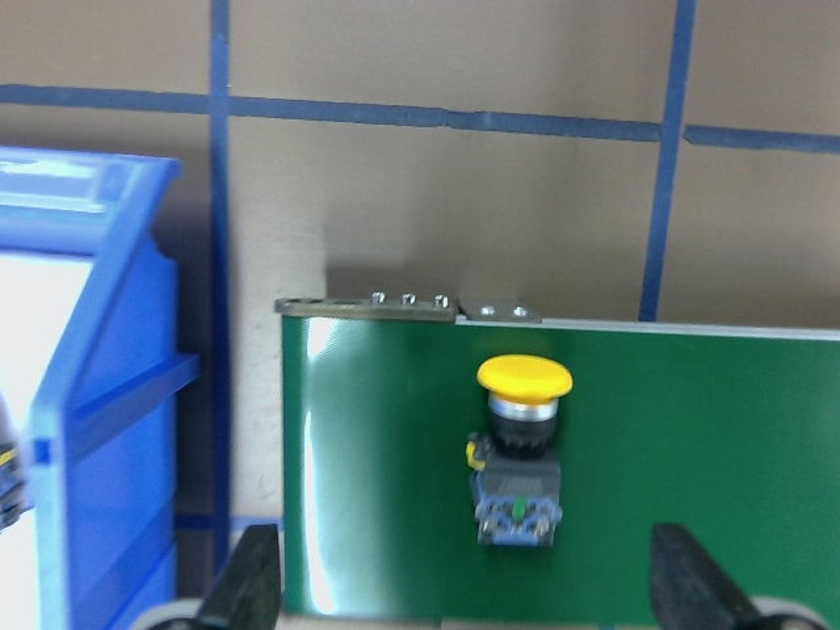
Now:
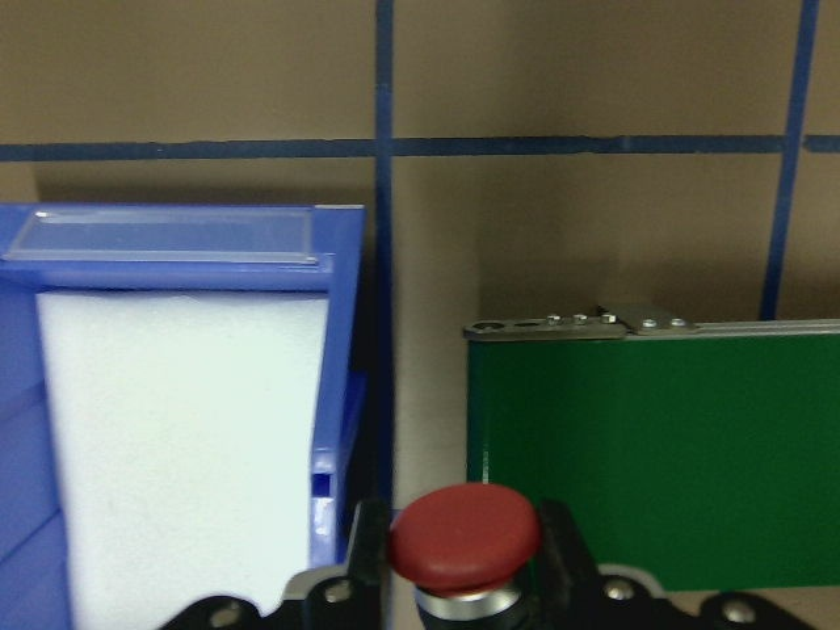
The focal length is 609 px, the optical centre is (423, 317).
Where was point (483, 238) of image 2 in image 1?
[329, 214]
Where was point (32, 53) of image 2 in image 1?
out of view
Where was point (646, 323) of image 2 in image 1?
[485, 310]
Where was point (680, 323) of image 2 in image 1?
[522, 312]
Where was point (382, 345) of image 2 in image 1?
[212, 329]
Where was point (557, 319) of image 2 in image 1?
[382, 298]
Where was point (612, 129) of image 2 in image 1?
[473, 102]
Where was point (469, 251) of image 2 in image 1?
[313, 228]
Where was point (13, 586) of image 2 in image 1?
out of view
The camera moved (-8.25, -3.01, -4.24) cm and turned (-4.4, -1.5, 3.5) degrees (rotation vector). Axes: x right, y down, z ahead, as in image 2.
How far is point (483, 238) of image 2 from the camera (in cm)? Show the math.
Same point in image 1: (329, 214)
Lens distortion: small
Corrected for the turn = (329, 214) rotated by (4.4, 1.5, -3.5) degrees = (336, 171)
Shift in x = 336 - 483 = -147 px
Pixels from centre = 336 - 423 = -87 px
Depth = (focal length * move right - pixels from centre * move ahead) / shift = (609 * (-8.25) - (-87) * (-4.24)) / (-147) = (-5024.25 - 368.88) / (-147) = -5393.13 / (-147) = 36.7 cm
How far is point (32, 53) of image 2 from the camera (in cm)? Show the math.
Same point in image 1: out of view, so can't triangulate
Depth by eye ≈ 34.4 cm
